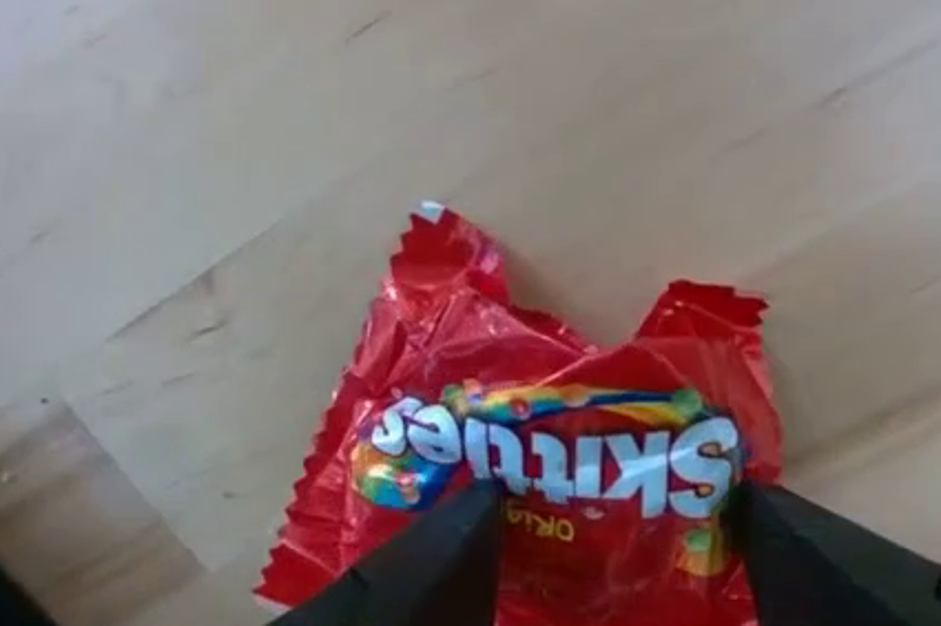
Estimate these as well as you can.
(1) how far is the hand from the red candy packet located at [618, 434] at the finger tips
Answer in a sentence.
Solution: The distance separating the red candy packet located at [618, 434] from the fingertips is 0.018 m.
